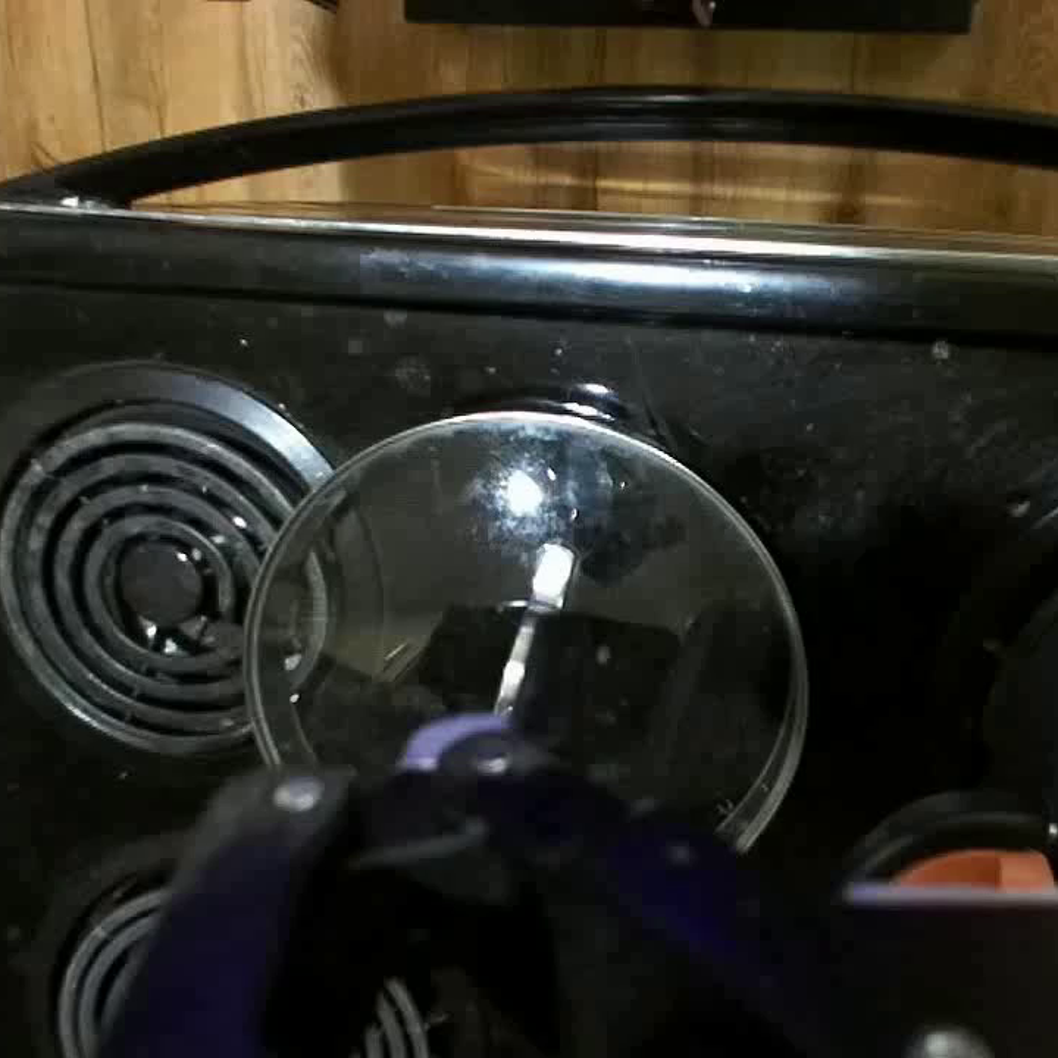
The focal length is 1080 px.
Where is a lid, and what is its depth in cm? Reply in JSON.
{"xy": [519, 575], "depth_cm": 44.6}
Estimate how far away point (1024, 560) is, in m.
0.424
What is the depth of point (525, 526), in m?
0.438
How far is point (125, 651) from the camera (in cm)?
47.1
